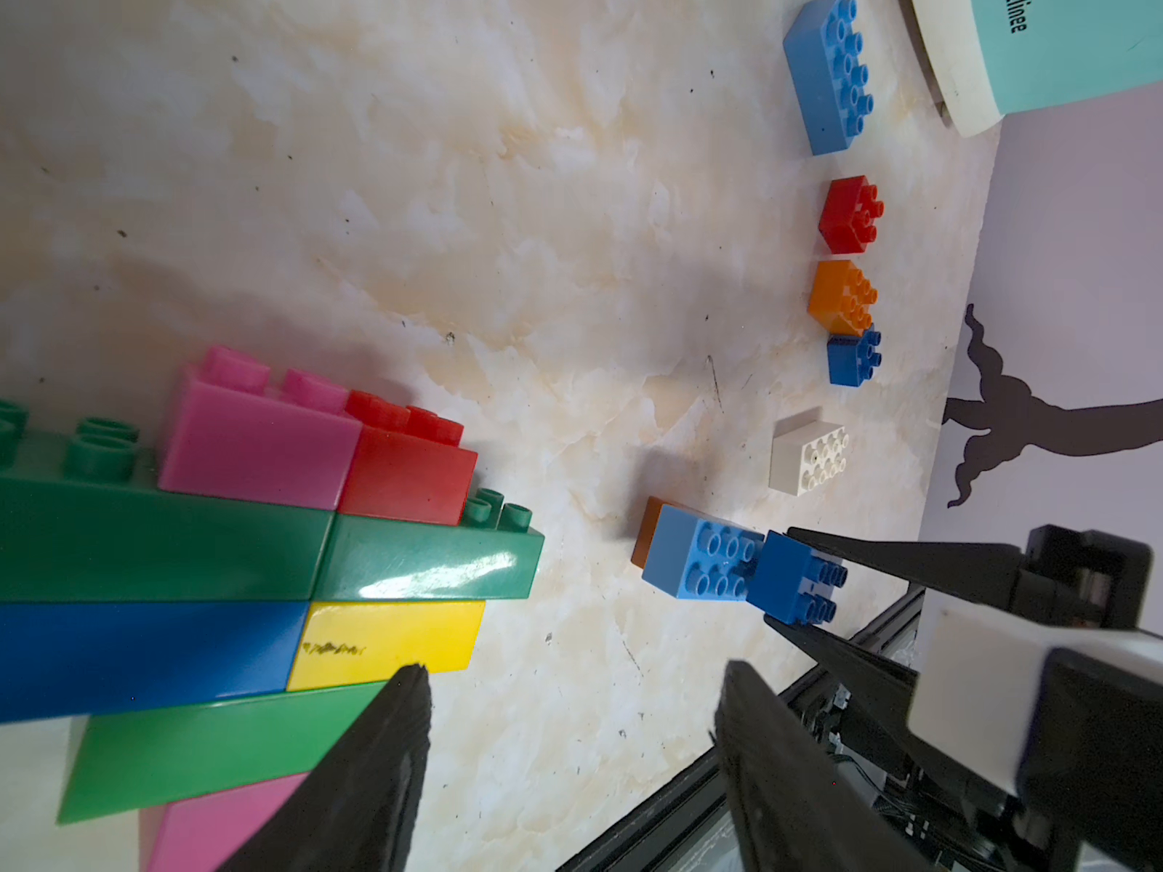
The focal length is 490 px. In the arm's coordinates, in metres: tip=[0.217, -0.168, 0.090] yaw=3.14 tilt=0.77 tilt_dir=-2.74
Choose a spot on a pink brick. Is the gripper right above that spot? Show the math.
Pink brick: at (256, 443)
Where the gripper would land: (451, 595)
Gap right in the picture ≈ -0.040 m
Gap up in the picture ≈ 0.046 m
Picture right, in the arm's axes = (cos(yaw), sin(yaw)) = (cos(3.14), sin(3.14)) = (-1.000, 0.002)
Picture up, in the arm's axes = (-sin(yaw), cos(yaw)) = (-0.002, -1.000)
Move = gap right × picture right + gap up × picture up = -0.040 × (-1.000, 0.002) + 0.046 × (-0.002, -1.000) = (0.040, -0.046) m
Goal = tip + move = (0.217, -0.168) + (0.040, -0.046) = (0.257, -0.214) m
Distance to move = √(0.040² + (-0.046)²) = 0.061 m
Lined up (within 0.02 m)? 0.061 ≥ 0.02, so no
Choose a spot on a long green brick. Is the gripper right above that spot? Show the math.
Long green brick: at (164, 755)
Where the gripper would land: (451, 595)
Gap right in the picture ≈ -0.061 m
Gap up in the picture ≈ -0.009 m
Picture right, in the arm's axes = (cos(yaw), sin(yaw)) = (cos(3.14), sin(3.14)) = (-1.000, 0.002)
Picture up, in the arm's axes = (-sin(yaw), cos(yaw)) = (-0.002, -1.000)
Move = gap right × picture right + gap up × picture up = -0.061 × (-1.000, 0.002) + (-0.009) × (-0.002, -1.000) = (0.061, 0.009) m
Goal = tip + move = (0.217, -0.168) + (0.061, 0.009) = (0.278, -0.159) m
Distance to move = √(0.061² + 0.009²) = 0.062 m
Lined up (within 0.02 m)? 0.062 ≥ 0.02, so no
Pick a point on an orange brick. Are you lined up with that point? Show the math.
Orange brick: at (842, 295)
Where the gripper would land: (451, 595)
Gap right in the picture ≈ 0.275 m
Gap up in the picture ≈ 0.079 m
Picture right, in the arm's axes = (cos(yaw), sin(yaw)) = (cos(3.14), sin(3.14)) = (-1.000, 0.002)
Picture up, in the arm's axes = (-sin(yaw), cos(yaw)) = (-0.002, -1.000)
Move = gap right × picture right + gap up × picture up = 0.275 × (-1.000, 0.002) + 0.079 × (-0.002, -1.000) = (-0.275, -0.078) m
Goal = tip + move = (0.217, -0.168) + (-0.275, -0.078) = (-0.058, -0.246) m
Distance to move = √((-0.275)² + (-0.078)²) = 0.286 m
Lined up (within 0.02 m)? 0.286 ≥ 0.02, so no
